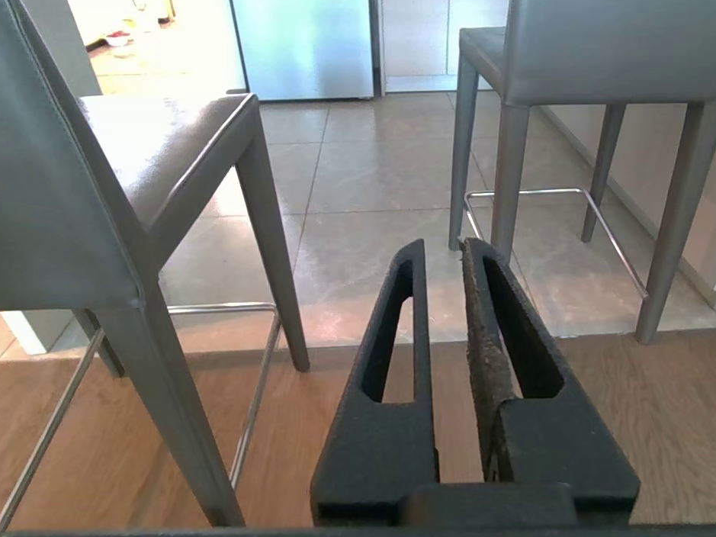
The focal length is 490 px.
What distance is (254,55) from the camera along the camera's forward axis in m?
2.341

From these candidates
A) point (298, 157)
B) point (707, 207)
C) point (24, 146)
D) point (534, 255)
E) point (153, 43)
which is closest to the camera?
point (24, 146)

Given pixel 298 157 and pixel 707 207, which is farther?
pixel 298 157

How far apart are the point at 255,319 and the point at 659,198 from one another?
1058 millimetres

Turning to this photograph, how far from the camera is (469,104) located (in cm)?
111.1

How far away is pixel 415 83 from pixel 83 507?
2207 millimetres

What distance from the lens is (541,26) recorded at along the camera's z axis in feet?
2.219

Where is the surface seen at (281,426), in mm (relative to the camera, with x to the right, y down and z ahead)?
(-136, 293, 930)

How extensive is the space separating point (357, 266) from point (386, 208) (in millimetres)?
313

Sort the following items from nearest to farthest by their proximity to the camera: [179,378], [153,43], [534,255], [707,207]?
[179,378], [707,207], [534,255], [153,43]

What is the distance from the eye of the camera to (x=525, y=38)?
27.06 inches

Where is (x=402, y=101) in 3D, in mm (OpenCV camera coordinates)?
(227, -810, 2396)

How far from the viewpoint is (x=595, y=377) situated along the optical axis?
0.951 m

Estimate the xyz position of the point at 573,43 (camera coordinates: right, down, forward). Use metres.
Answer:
(0.311, -0.325, 0.685)

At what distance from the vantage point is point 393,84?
97.28 inches

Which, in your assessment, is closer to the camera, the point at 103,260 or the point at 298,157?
the point at 103,260

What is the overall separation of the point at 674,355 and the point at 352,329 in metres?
0.697

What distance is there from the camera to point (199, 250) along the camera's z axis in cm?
143.9

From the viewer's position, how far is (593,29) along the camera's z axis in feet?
2.203

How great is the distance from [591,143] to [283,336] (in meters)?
1.280

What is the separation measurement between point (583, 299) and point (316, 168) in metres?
1.069

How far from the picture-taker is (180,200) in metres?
0.468

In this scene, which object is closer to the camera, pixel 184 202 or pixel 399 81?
pixel 184 202
